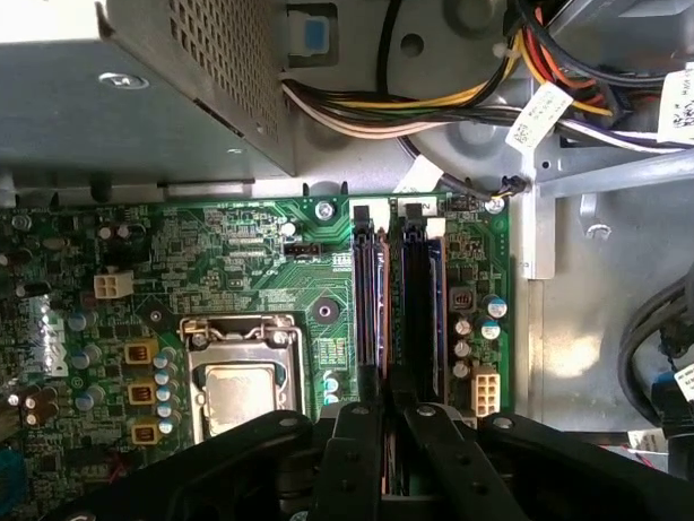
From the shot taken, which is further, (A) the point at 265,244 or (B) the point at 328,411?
(A) the point at 265,244

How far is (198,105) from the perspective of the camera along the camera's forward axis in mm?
78

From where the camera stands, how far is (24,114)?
0.257 feet

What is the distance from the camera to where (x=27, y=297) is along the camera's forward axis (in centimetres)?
19.0

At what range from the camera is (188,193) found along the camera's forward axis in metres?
0.196

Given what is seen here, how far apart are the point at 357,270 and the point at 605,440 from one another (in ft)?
0.437

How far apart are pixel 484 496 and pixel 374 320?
0.098 m

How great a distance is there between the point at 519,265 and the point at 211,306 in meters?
0.139

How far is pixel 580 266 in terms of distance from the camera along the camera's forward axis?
0.209m

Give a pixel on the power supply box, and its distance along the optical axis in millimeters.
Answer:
(132,70), 59 millimeters

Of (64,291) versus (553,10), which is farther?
(64,291)

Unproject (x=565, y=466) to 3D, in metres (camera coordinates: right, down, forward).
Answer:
(0.046, 0.043, 0.092)

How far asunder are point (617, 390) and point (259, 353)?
0.562ft

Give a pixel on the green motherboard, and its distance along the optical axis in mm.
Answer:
[244, 249], 194 mm

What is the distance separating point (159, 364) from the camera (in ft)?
0.631

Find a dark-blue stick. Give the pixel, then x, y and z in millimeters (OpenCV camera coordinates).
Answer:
(435, 307), at (34, 18, 173)

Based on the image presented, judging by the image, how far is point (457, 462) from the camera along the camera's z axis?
0.291 ft

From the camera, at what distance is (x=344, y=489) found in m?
0.080

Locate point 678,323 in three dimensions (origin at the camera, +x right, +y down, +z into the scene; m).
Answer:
(0.148, 0.028, 0.197)

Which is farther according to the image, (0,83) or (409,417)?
(409,417)
